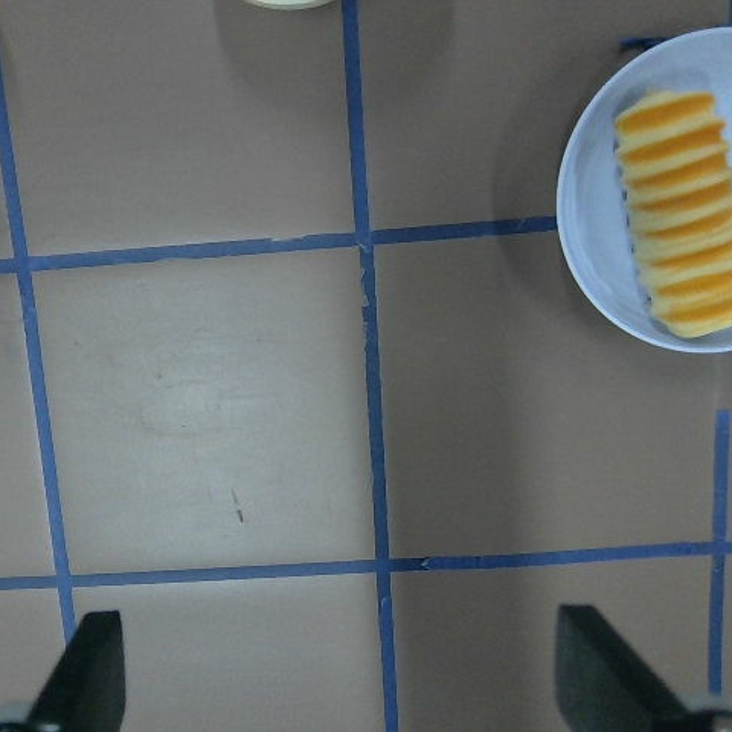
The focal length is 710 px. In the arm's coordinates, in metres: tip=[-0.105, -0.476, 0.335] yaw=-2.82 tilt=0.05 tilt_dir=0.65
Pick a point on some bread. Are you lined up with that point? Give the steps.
Bread: at (690, 212)
Spot straight below the gripper: (322, 387)
Offset right in the picture ≈ 0.224 m
Offset up in the picture ≈ 0.112 m
Picture right, in the arm's axes = (cos(yaw), sin(yaw)) = (cos(-2.82), sin(-2.82)) = (-0.949, -0.316)
Picture up, in the arm's axes = (-sin(yaw), cos(yaw)) = (0.316, -0.949)
Move = offset right · picture right + offset up · picture up = 0.224 · (-0.949, -0.316) + 0.112 · (0.316, -0.949) = (-0.177, -0.177) m
Goal = tip + move = (-0.105, -0.476) + (-0.177, -0.177) = (-0.282, -0.653) m
Distance to move = √((-0.177)² + (-0.177)²) = 0.250 m
Lined up (within 0.02 m)? 0.250 ≥ 0.02, so no
